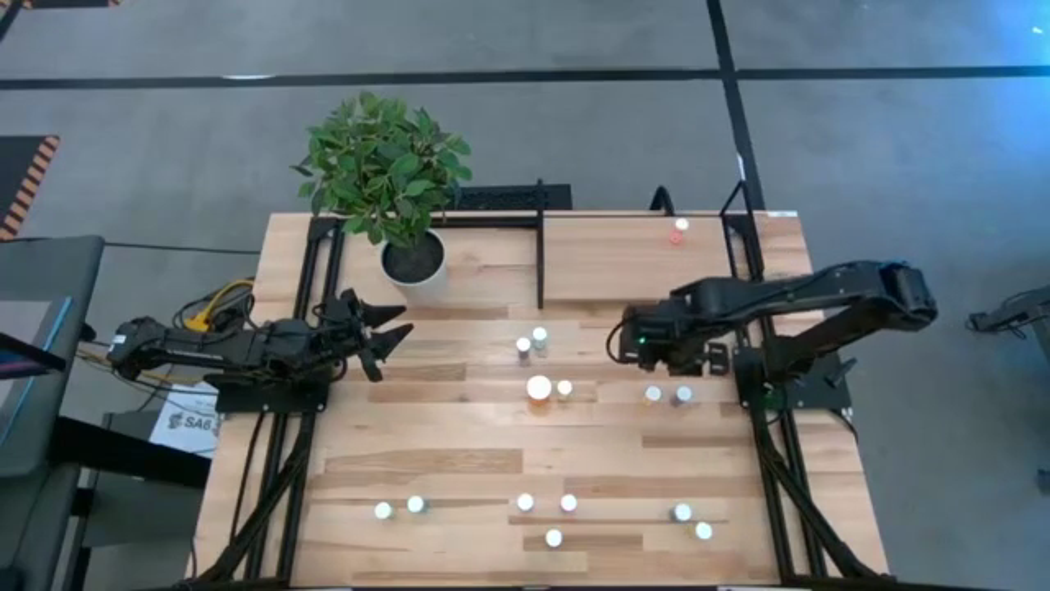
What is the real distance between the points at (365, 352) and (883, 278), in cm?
76.0
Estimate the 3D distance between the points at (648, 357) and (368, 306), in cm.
48.8
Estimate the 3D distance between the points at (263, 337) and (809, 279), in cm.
77.5
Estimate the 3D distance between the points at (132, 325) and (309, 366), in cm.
32.9
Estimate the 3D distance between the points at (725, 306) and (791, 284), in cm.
8.7
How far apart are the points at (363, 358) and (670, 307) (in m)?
0.481
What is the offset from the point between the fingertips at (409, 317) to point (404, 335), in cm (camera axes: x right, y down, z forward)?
-0.4, 3.0, -2.0
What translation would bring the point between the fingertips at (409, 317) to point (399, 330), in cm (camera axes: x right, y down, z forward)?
-1.0, 2.1, -3.2
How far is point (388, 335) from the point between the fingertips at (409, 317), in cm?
5.7
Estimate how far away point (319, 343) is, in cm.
85.9
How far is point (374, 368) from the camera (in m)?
0.829
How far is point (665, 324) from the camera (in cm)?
75.8
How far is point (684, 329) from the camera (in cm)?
73.7
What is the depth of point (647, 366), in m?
0.877
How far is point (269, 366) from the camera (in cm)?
81.9
